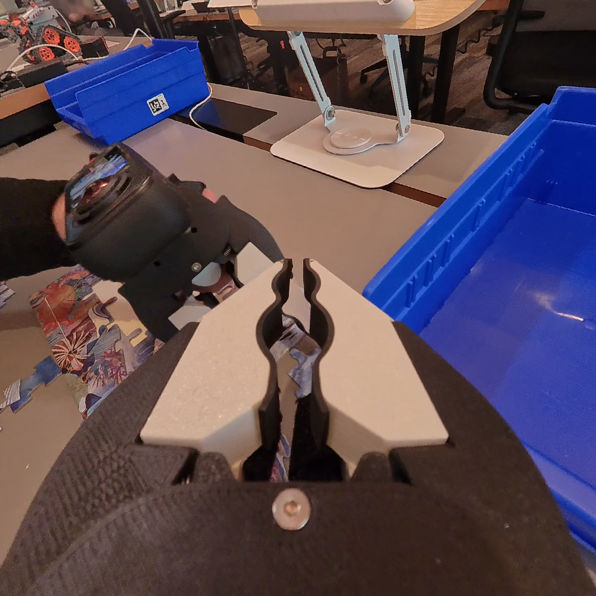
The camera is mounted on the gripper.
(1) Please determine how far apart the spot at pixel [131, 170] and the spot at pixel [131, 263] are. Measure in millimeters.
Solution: It comes to 34 mm.
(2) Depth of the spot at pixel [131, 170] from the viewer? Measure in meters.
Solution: 0.113 m.
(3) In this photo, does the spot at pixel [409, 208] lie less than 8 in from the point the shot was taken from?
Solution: nope
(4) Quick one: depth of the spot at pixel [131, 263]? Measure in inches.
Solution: The spot at pixel [131, 263] sits about 4.5 in away.
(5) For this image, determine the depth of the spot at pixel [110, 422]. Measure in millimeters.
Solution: Estimated at 66 mm.
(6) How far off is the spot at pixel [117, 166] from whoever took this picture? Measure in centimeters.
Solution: The camera is 11.5 cm from the spot at pixel [117, 166].
